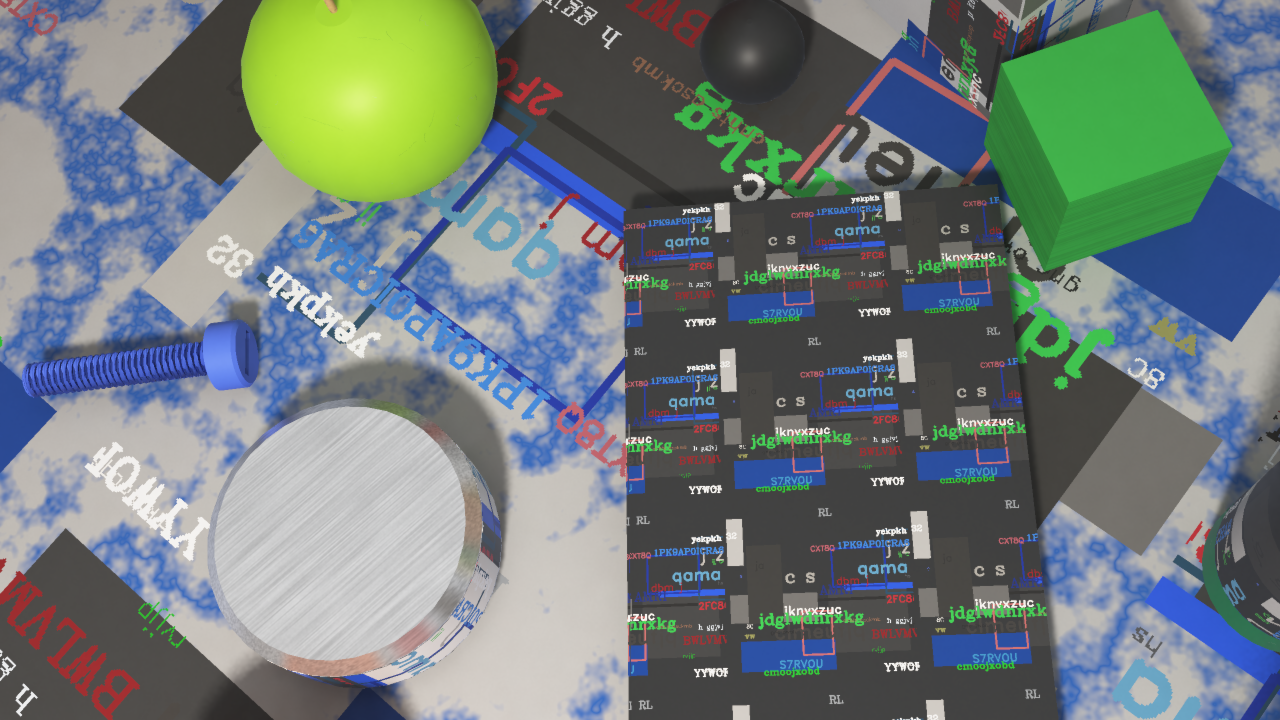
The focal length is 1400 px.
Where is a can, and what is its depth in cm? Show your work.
Position in the image: (354, 544)
Edge pixels: (252, 648), (456, 444)
Apparent span = sqrt((456 - 252)^2 + (648 - 444)^2) = 288 px
Physical span ≈ 8.4 cm
Depth = focal length * physical span / apparent span = 1400 * 8.4 / 288 = 40.8 cm
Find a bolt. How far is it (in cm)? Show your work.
Position in the image: (208, 357)
Edge pixels: (22, 381), (257, 351)
Apparent span = sqrt((257 - 22)^2 + (381 - 351)^2) = 237 px
Physical span ≈ 7.9 cm
Depth = focal length * physical span / apparent span = 1400 * 7.9 / 237 = 46.7 cm
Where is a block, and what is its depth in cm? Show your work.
Position in the image: (1103, 140)
Edge pixels: (999, 175), (1208, 103)
Apparent span = sqrt((1208 - 999)^2 + (175 - 103)^2) = 221 px
Physical span ≈ 6.9 cm
Depth = focal length * physical span / apparent span = 1400 * 6.9 / 221 = 43.7 cm
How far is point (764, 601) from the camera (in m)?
0.414
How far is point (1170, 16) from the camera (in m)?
0.480
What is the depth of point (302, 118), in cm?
43.4
